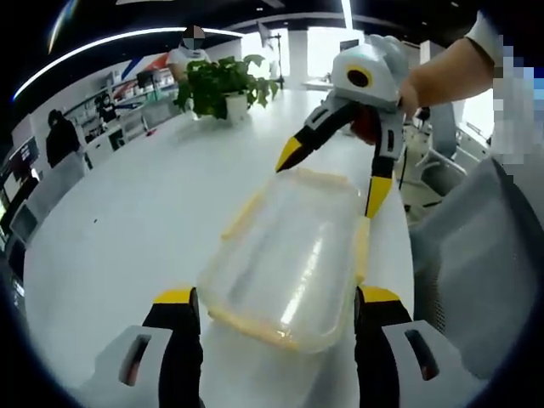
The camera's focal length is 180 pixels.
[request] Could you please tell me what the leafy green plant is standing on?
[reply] The white table
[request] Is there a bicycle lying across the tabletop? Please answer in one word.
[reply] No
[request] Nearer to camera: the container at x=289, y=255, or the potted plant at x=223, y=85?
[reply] The container
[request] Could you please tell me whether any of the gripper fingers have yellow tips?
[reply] Yes, they do.
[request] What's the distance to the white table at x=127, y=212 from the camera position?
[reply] 10.8 inches
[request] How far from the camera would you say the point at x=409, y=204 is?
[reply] 50.1 inches
